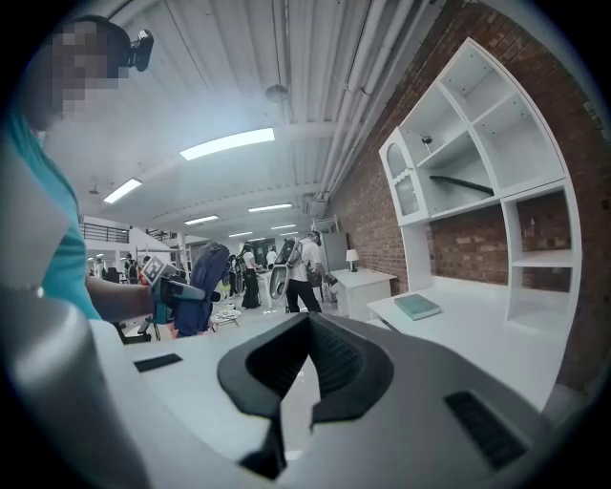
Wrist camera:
Q: what depth is the umbrella near x=205, y=282 at
[metres]
A: about 0.29 metres
Q: Checking: how far is pixel x=265, y=168 from my camera right now? [metres]
A: about 2.65 metres
Q: Check if pixel x=190, y=205 is closer to camera than pixel x=252, y=317.
A: no
Q: What's the camera depth reading for pixel x=252, y=135? [metres]
A: about 1.33 metres
Q: From where the camera is, is pixel x=258, y=164 the more distant one compared to pixel x=259, y=250?
A: no
